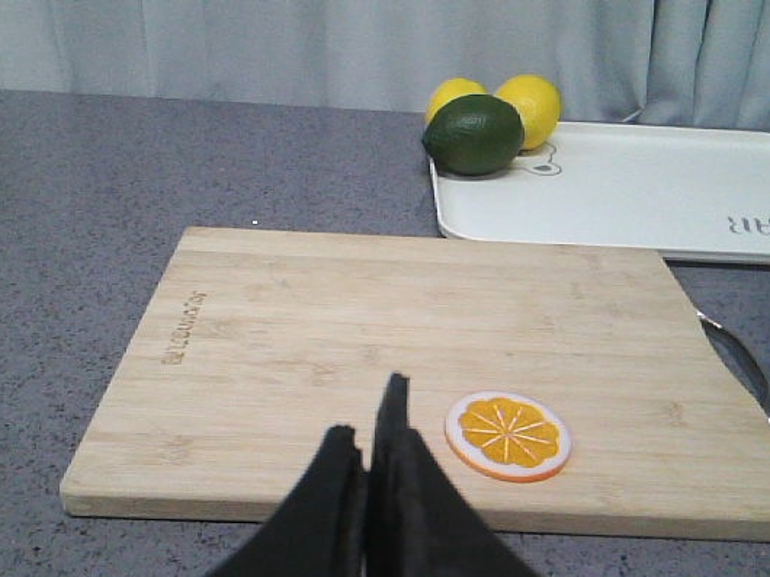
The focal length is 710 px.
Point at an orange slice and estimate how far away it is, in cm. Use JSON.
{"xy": [503, 435], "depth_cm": 33.2}
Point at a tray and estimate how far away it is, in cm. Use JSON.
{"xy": [696, 195], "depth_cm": 61.5}
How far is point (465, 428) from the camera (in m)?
0.334
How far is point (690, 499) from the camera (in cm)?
31.3
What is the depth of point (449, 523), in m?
0.087
